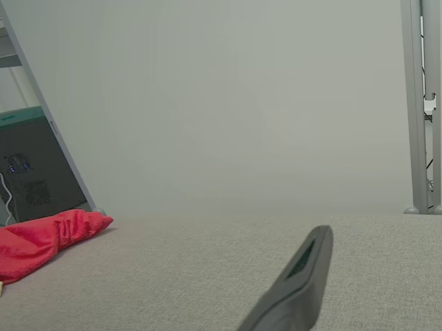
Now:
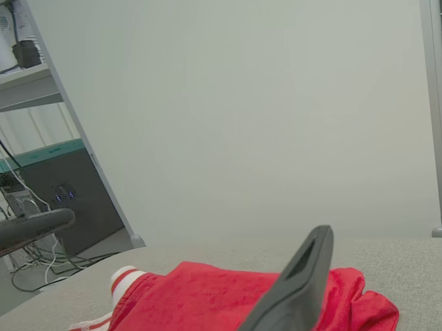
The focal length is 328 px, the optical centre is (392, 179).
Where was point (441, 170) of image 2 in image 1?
[415, 156]
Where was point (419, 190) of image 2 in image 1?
[392, 171]
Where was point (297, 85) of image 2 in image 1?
[273, 60]
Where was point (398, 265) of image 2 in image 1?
[368, 236]
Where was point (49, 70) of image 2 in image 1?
[7, 31]
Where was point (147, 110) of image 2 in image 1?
[113, 77]
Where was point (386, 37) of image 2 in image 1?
[366, 17]
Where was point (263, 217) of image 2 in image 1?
[234, 193]
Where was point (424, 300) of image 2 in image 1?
[392, 265]
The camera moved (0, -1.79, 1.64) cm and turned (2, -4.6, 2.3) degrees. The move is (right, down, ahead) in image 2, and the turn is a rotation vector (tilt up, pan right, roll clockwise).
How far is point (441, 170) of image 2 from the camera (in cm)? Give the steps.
Same point in image 1: (415, 156)
Lens distortion: small
Without the rotation = (415, 156) rotated by (-2, 4.6, -2.3) degrees = (441, 166)
Parallax in y = 166 − 170 = -4 px, too small to triangulate
Estimated depth ≈ 71.0 cm
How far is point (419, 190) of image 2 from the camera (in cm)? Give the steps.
Same point in image 1: (392, 171)
Lens distortion: small
Without the rotation = (392, 171) rotated by (-2, 4.6, -2.3) degrees = (418, 182)
Parallax in y = 182 − 190 = -8 px, too small to triangulate
Estimated depth ≈ 73.5 cm
